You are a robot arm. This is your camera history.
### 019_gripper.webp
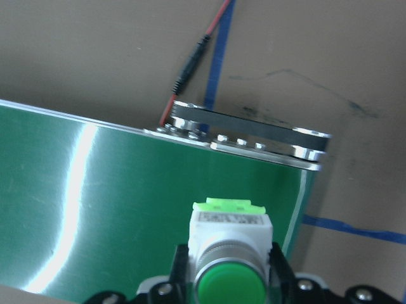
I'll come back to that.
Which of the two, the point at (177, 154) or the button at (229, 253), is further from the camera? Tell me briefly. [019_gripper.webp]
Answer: The point at (177, 154) is further.
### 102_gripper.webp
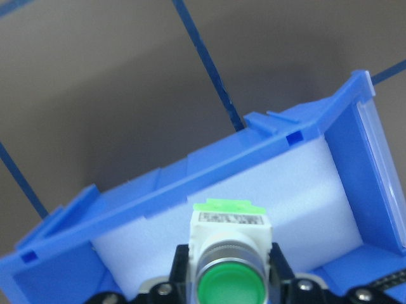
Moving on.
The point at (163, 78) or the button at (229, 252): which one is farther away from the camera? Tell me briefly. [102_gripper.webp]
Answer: The point at (163, 78) is farther.
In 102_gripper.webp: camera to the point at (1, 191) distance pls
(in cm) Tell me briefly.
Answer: 32 centimeters or so.
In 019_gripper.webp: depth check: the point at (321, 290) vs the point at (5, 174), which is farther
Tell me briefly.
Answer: The point at (5, 174) is further.
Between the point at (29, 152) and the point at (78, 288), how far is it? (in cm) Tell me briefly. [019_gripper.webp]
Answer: It comes to 11 centimeters.
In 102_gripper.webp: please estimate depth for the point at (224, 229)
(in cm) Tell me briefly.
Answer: Depth: 14 centimeters.
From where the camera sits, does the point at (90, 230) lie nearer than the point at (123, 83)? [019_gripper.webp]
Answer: Yes
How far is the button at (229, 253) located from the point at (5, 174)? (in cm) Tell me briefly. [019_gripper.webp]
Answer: Around 19 centimeters.
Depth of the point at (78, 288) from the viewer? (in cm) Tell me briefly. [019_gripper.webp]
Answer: The point at (78, 288) sits about 23 centimeters away.
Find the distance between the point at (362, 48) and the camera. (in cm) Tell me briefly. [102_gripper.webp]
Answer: The point at (362, 48) sits about 32 centimeters away.
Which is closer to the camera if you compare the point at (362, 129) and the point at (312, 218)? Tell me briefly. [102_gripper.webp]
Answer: The nearer one is the point at (362, 129).
